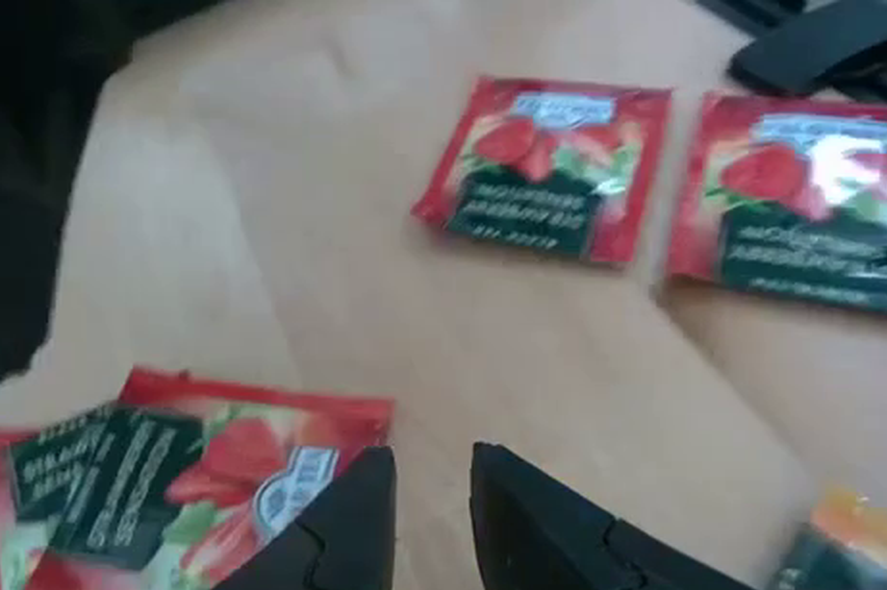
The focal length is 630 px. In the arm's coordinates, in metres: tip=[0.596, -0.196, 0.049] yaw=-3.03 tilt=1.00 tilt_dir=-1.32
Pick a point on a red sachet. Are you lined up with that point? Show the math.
Red sachet: pixel (818, 212)
Spot straight below the gripper: (453, 542)
Gap right in the picture ≈ 0.104 m
Gap up in the picture ≈ 0.077 m
Picture right, in the arm's axes = (cos(yaw), sin(yaw)) = (cos(-3.03), sin(-3.03)) = (-0.994, -0.111)
Picture up, in the arm's axes = (-sin(yaw), cos(yaw)) = (0.111, -0.994)
Move = gap right * picture right + gap up * picture up = 0.104 * (-0.994, -0.111) + 0.077 * (0.111, -0.994) = (-0.095, -0.088) m
Target = tip + move = (0.596, -0.196) + (-0.095, -0.088) = (0.501, -0.284) m
Distance to move = sqrt((-0.095)^2 + (-0.088)^2) = 0.129 m
Lined up (within 0.02 m)? 0.129 >= 0.02, so no
